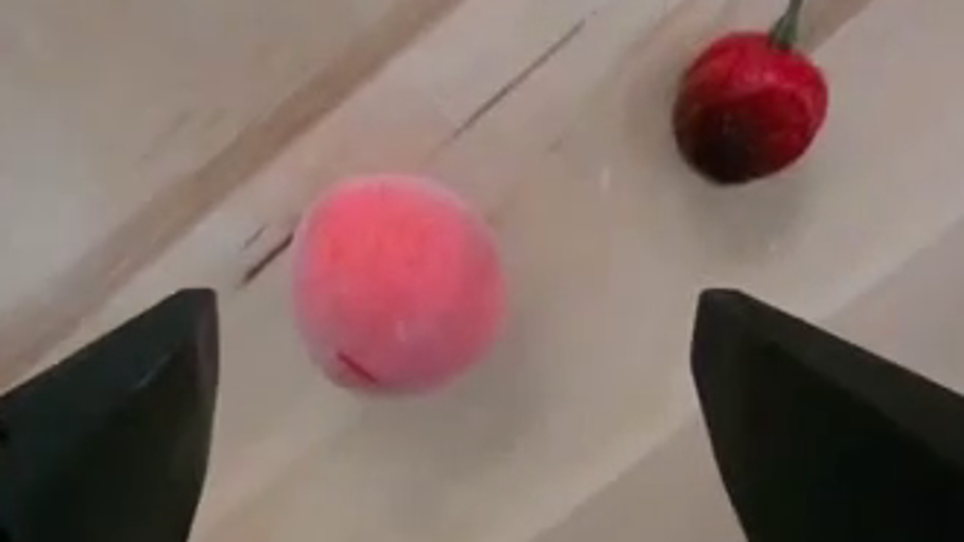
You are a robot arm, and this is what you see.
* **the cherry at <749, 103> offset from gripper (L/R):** 1.7 inches to the right
